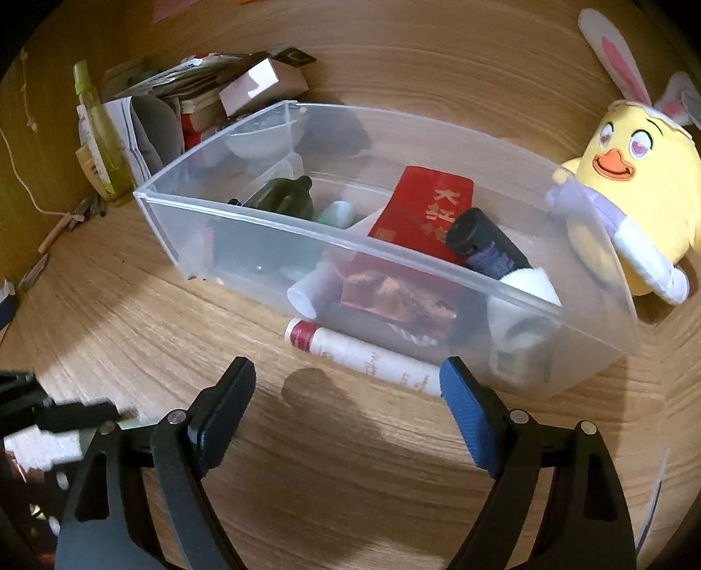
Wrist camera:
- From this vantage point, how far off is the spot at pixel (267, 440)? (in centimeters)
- 11.3 cm
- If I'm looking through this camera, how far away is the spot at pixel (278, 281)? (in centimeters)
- 12.7 cm
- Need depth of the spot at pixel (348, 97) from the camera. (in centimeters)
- 25.4 cm
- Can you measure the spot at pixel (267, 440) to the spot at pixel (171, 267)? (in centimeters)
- 15.3 cm
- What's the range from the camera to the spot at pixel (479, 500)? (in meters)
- 0.089 m
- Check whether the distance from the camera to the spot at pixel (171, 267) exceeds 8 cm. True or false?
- True
